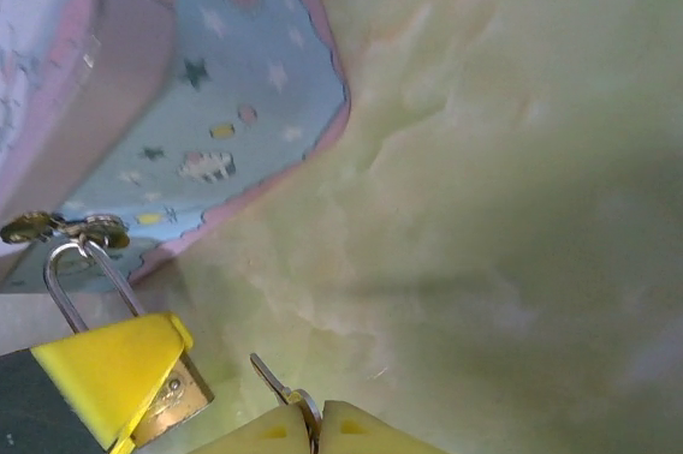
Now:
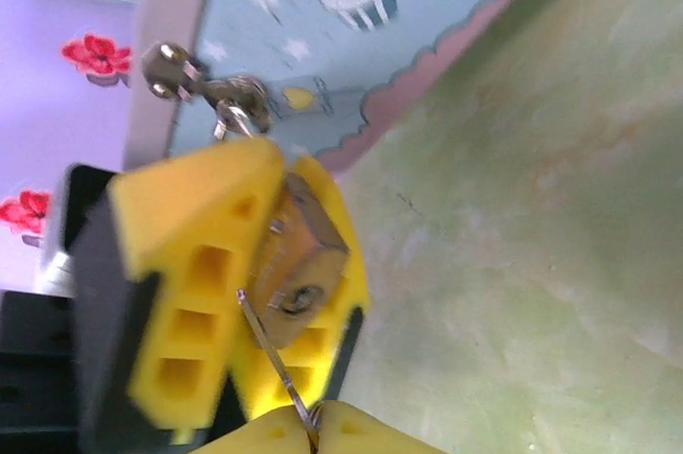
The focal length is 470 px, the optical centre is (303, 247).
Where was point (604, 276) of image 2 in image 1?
[280, 266]
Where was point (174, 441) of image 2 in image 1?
out of view
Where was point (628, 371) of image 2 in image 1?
[293, 337]
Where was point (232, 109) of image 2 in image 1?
moved
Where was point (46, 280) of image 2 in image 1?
out of view
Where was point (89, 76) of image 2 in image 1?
out of view
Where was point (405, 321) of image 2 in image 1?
hidden
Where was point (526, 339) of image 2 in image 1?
[234, 323]
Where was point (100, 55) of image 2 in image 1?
out of view
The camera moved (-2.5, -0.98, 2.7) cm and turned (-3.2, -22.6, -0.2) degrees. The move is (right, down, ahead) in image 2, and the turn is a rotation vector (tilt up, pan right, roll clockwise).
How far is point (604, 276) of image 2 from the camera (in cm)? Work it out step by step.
Match in image 1: (280, 266)
Lens distortion: small
Corrected for the turn = (280, 266) rotated by (3.2, 22.6, 0.2) degrees = (472, 240)
Parallax in x = 472 - 604 = -132 px
Pixels from centre = 472 - 303 = 169 px
Depth = (focal length * move right - pixels from centre * move ahead) / parallax = (470 * (-2.5) - 169 * 2.7) / (-132) = (-1175 - 456.3) / (-132) = -1631.3 / (-132) = 12.4 cm
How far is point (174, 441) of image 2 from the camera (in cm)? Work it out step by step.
Match in image 1: out of view, so can't triangulate
Estimated depth ≈ 9.8 cm
